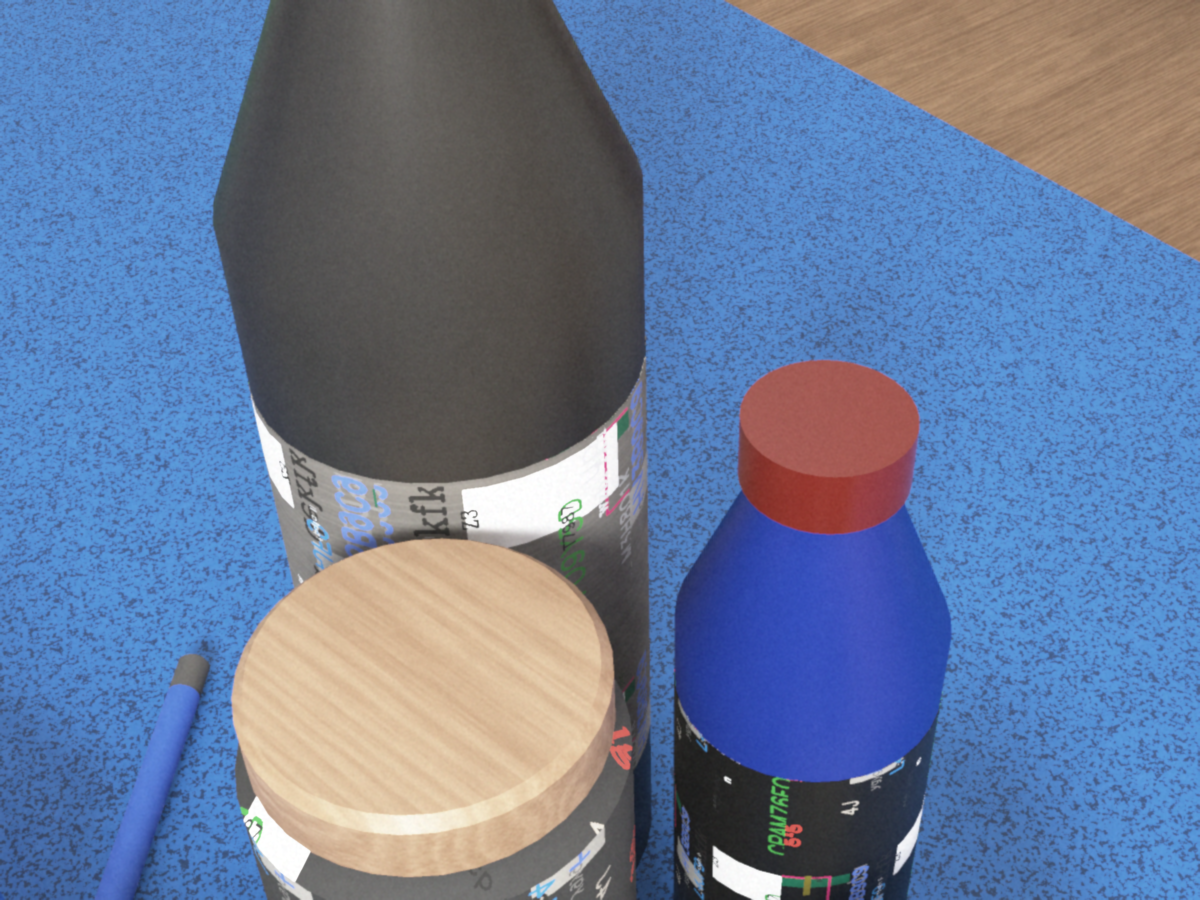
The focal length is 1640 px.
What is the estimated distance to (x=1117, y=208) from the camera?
1661 mm

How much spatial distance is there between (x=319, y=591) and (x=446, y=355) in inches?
1.82

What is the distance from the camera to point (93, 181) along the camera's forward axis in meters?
0.64

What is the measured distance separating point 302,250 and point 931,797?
0.23m

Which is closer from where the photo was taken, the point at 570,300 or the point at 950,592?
the point at 570,300

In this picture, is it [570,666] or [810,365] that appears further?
[810,365]

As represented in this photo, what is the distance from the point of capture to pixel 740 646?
0.29 m

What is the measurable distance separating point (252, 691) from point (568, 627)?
52 mm

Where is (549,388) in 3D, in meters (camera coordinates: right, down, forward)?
(-0.009, -0.010, 0.280)

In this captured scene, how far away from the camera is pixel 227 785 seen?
0.42 meters

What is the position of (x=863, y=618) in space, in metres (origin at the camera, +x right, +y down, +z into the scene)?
(0.045, 0.029, 0.283)

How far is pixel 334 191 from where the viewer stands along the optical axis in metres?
0.26

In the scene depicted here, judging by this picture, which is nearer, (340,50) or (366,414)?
(340,50)

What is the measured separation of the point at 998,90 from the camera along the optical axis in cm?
183.9

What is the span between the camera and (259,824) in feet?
0.87

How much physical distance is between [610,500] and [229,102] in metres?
0.43

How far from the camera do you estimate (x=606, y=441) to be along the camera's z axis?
300mm
